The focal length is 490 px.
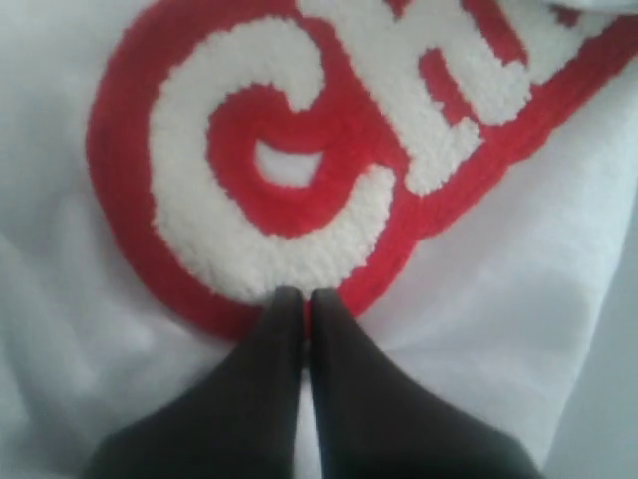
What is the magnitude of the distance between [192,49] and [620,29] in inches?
5.18

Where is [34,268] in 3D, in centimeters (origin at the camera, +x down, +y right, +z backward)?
(1.1, -6.1, -10.6)

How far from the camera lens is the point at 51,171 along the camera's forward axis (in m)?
0.106

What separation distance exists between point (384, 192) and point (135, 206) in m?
0.063

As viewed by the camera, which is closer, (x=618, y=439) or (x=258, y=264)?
(x=258, y=264)

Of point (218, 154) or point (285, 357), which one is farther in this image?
point (218, 154)

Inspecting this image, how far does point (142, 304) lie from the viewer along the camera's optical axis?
0.371 ft

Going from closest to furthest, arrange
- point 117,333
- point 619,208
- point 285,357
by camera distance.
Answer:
point 285,357, point 117,333, point 619,208

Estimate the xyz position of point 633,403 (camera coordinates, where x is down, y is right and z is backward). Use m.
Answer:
(0.060, 0.101, -0.159)

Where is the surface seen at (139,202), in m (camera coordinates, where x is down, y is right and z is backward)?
(-0.003, -0.040, -0.111)

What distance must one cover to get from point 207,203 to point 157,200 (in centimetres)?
1.1

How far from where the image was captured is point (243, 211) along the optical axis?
0.119 metres

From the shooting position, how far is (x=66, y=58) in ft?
0.348

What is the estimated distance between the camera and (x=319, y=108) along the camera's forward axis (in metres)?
0.126

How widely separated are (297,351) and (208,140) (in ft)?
0.178

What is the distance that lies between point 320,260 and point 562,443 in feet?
0.319

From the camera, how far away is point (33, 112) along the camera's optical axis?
10.4cm

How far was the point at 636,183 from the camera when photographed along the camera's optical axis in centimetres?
15.5

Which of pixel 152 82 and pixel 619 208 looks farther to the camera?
pixel 619 208

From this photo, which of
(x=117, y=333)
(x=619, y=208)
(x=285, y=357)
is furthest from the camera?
(x=619, y=208)

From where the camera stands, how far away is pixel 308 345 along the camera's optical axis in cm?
11.2

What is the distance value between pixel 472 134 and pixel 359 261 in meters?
0.050

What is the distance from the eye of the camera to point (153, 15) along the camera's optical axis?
0.112 metres
